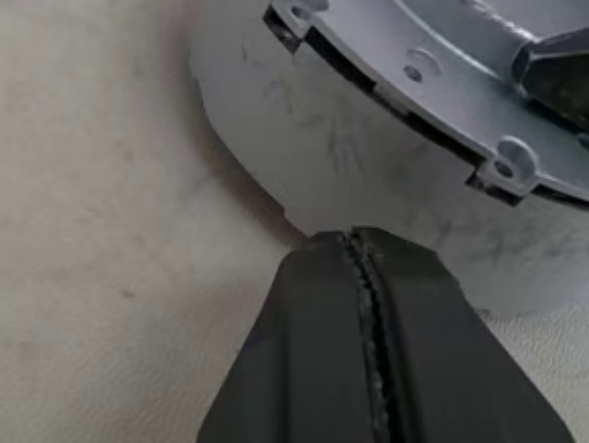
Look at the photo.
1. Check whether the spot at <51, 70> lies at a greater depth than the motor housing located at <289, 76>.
yes
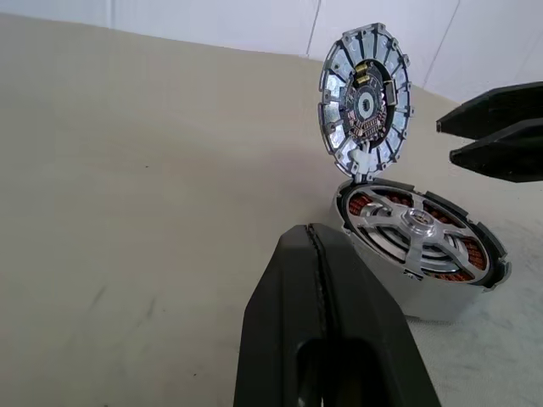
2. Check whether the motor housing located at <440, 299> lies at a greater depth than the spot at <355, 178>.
no
